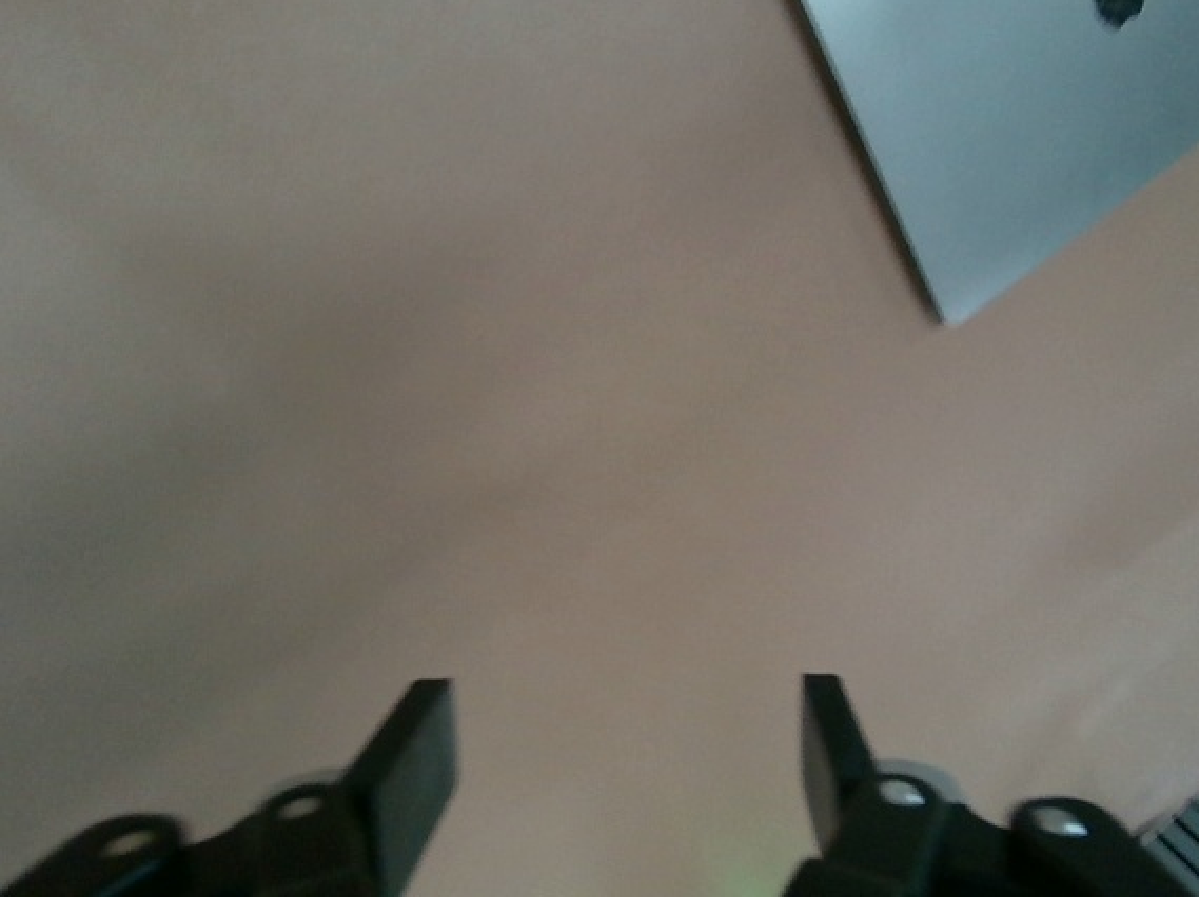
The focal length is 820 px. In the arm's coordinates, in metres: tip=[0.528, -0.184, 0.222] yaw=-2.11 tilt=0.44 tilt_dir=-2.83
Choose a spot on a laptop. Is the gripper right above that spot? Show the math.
Laptop: at (1033, 45)
Going straight down, the gripper lands at: (484, 371)
Error right in the image ≈ 0.278 m
Error up in the image ≈ 0.131 m
Image right, in the arm's axes = (cos(yaw), sin(yaw)) = (cos(-2.11), sin(-2.11)) = (-0.513, -0.858)
Image up, in the arm's axes = (-sin(yaw), cos(yaw)) = (0.858, -0.513)
Move = error right × image right + error up × image up = 0.278 × (-0.513, -0.858) + 0.131 × (0.858, -0.513) = (-0.030, -0.306) m
New position = tip + move = (0.528, -0.184) + (-0.030, -0.306) = (0.498, -0.490) m
Distance to move = √((-0.030)² + (-0.306)²) = 0.307 m
Lined up (within 0.02 m)? 0.307 ≥ 0.02, so no
